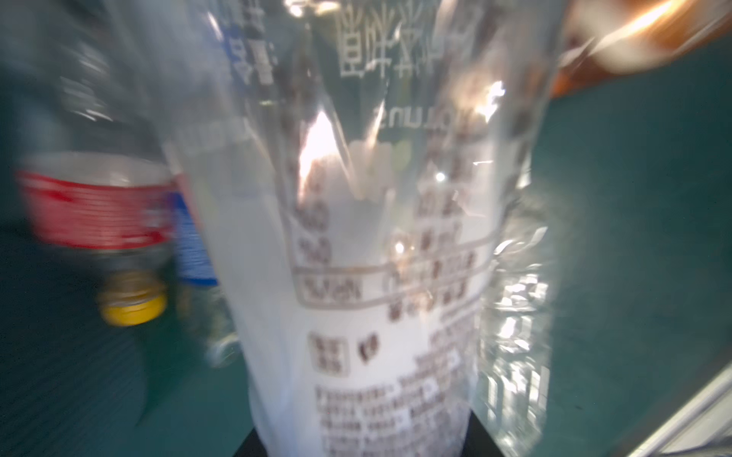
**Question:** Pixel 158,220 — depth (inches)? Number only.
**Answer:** 5.0

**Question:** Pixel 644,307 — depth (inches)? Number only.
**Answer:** 7.0

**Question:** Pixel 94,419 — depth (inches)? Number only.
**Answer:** 6.2

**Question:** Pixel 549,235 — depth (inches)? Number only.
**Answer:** 6.6

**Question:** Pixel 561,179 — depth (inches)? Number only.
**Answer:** 6.2

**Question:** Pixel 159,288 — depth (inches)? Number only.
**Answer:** 5.8

